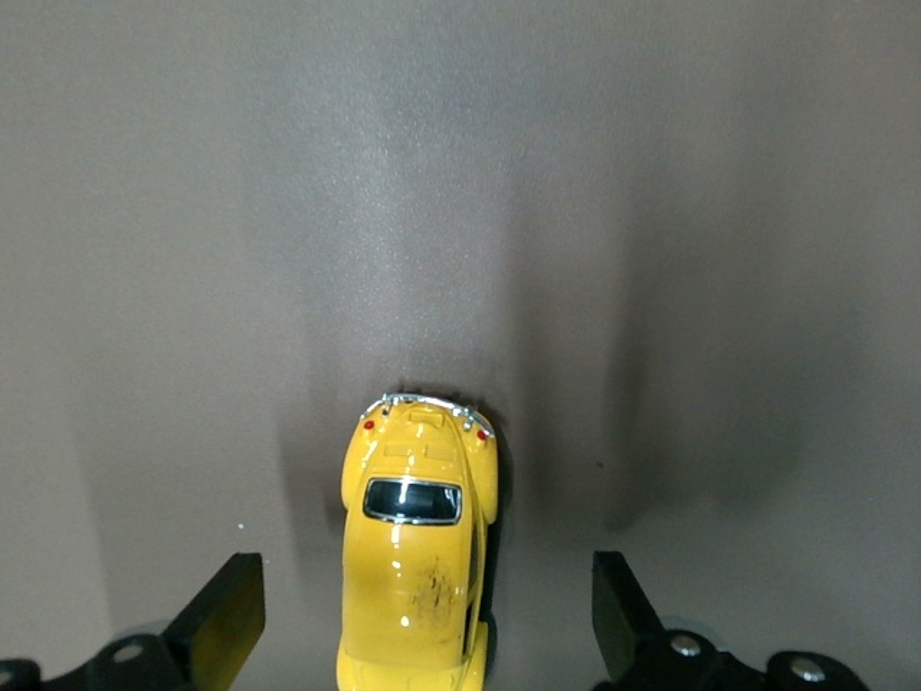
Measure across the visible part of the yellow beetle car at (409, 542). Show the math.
True span ≈ 3.7 cm
Endpoints: (344, 541), (484, 544)
Span in the image = √((484 - 344)² + (544 - 541)²) = 140 px
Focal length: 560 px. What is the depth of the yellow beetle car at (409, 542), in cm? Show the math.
Distance = focal length × true span / span in the image = 560 × 3.7 / 140 = 14.8 cm
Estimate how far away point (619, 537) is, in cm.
17.5
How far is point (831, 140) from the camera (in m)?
0.146
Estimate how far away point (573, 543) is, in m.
0.176
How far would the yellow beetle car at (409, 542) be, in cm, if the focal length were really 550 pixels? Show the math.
Distance = focal length × true span / span in the image = 550 × 3.7 / 140 = 14.5 cm
